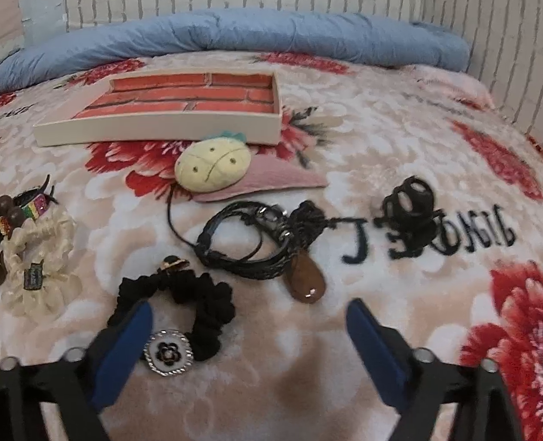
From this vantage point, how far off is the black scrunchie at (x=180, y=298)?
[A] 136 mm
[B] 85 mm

[A] 136 mm

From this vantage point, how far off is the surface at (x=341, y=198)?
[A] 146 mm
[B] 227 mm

[B] 227 mm

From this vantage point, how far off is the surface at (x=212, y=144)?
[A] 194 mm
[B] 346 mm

[A] 194 mm

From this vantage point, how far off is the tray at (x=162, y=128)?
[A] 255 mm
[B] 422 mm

[A] 255 mm

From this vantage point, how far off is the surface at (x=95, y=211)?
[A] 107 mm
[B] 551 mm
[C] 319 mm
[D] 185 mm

[D] 185 mm

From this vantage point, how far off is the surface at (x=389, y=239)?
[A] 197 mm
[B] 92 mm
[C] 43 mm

[A] 197 mm

